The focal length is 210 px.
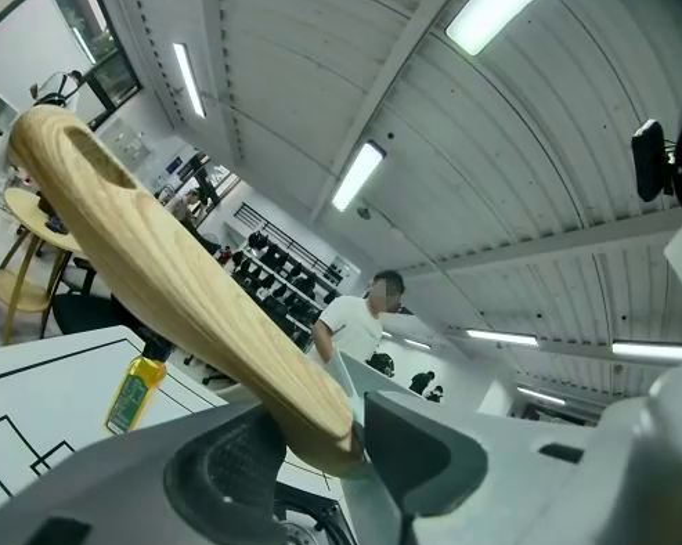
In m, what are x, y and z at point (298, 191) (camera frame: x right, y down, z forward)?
(-0.725, -1.420, 3.488)

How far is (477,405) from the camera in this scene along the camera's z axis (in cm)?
353.7

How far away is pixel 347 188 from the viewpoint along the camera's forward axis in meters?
2.211

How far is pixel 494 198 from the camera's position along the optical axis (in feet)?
5.380

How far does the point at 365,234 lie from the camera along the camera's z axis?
3.516m

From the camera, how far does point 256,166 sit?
11.442 feet

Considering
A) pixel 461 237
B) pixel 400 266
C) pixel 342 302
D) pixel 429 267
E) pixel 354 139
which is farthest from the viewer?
pixel 400 266

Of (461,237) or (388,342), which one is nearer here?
(461,237)

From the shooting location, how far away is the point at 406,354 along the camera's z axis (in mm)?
4890

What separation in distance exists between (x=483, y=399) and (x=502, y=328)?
71.05 inches

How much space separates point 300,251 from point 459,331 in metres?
3.827

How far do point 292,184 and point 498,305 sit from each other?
3773 mm

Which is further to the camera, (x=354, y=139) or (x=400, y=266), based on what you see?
(x=400, y=266)

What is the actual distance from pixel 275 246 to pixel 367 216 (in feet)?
4.781

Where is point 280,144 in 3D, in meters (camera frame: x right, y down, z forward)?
(-0.819, -1.822, 2.650)

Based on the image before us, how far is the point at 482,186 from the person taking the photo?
5.354 feet

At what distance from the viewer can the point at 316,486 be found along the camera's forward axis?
13.41 inches
